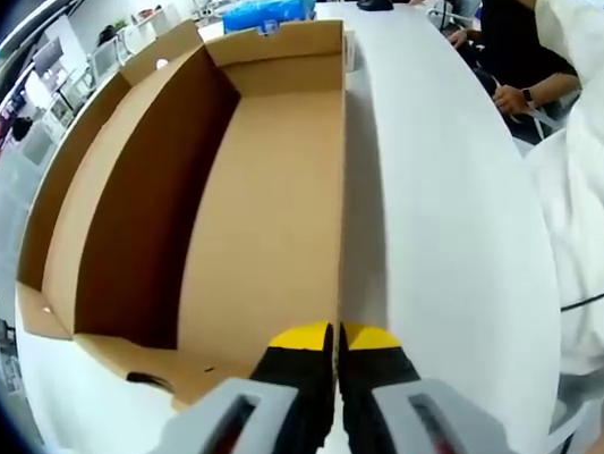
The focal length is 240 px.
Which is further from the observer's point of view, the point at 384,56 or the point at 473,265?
the point at 384,56

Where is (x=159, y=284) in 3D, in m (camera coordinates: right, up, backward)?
(-0.126, -0.050, -0.177)

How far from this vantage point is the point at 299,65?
214mm

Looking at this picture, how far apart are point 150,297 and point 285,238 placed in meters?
0.125

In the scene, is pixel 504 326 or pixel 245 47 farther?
pixel 245 47

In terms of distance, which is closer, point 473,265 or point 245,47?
point 473,265

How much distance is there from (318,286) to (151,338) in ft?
0.469

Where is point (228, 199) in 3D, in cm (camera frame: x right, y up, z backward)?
(-6.8, 2.5, -21.2)

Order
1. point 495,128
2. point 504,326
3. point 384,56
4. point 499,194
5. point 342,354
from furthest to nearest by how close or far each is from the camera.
point 384,56, point 495,128, point 499,194, point 504,326, point 342,354

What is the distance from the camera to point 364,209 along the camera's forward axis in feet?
0.597

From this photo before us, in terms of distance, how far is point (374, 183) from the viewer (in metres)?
0.189

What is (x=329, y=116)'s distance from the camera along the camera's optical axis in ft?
0.724

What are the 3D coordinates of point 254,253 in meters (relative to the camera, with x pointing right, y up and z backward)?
(-0.038, -0.021, -0.188)

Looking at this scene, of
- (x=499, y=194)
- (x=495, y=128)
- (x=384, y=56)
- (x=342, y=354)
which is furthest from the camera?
(x=384, y=56)

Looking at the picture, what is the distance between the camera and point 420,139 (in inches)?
7.90

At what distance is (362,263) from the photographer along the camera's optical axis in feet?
0.544

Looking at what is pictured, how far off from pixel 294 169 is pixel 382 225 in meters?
0.088

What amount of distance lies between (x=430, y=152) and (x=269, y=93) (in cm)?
19.6

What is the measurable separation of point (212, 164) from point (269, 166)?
7.0 cm

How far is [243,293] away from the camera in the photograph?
0.581ft

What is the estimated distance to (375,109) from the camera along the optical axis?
224mm

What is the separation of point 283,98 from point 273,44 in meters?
0.068

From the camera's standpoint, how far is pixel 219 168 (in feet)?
0.756
